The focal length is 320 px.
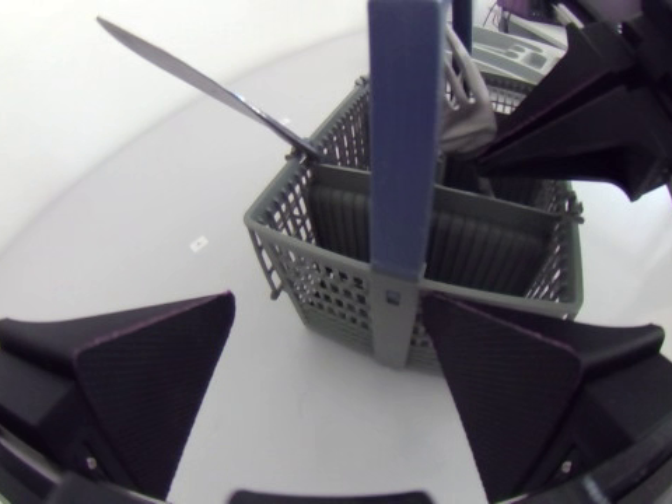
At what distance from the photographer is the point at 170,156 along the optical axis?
423 mm

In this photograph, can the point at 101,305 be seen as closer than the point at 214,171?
Yes

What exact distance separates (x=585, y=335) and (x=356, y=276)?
0.329 feet

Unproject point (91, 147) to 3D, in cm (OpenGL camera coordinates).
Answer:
(-45.9, 18.6, -44.2)

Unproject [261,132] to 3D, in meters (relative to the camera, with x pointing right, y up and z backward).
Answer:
(-0.107, 0.169, -0.420)

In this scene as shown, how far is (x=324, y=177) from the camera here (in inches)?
6.94

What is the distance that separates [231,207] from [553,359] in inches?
12.85

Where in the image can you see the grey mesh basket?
[343, 275]

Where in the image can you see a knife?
[196,81]

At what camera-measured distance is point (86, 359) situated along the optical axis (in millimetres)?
40

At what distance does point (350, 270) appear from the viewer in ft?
0.445

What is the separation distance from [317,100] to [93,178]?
1.386ft

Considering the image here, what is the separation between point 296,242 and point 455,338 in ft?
0.275

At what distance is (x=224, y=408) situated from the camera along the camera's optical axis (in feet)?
0.648

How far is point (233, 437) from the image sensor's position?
18.4 cm

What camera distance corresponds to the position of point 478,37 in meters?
0.574

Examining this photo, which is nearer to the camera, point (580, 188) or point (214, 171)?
point (580, 188)

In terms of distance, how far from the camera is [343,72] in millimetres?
532

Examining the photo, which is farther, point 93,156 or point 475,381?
point 93,156
